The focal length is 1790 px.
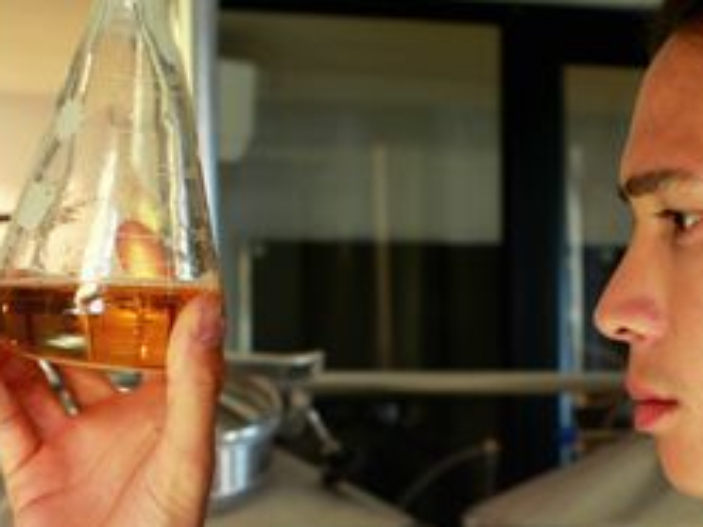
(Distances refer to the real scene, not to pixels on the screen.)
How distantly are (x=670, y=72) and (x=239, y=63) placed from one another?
329 cm

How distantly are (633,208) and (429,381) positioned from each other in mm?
1537

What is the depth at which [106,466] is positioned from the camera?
35.1 inches

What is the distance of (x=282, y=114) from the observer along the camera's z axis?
4247mm

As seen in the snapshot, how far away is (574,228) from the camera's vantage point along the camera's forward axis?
13.5 ft

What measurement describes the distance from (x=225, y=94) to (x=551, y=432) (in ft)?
3.50

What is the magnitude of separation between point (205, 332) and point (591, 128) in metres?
3.53

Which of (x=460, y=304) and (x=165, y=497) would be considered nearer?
(x=165, y=497)

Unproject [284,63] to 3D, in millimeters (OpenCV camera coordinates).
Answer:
(-153, -462, 4184)

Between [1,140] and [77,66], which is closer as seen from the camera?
[77,66]

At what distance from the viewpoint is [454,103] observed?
14.1ft

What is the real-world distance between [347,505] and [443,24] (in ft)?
7.72

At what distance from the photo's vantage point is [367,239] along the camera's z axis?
427 centimetres

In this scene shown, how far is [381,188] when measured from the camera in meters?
4.29

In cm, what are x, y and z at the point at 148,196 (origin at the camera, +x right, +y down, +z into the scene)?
(-9, -3, 82)

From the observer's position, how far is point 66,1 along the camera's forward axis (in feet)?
12.3

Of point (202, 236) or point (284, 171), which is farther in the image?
point (284, 171)

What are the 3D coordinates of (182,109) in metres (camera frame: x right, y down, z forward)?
(-0.08, -0.07, 0.86)

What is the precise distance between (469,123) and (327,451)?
2.34 metres

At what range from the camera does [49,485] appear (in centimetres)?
89

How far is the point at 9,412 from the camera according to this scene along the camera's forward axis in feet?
2.88
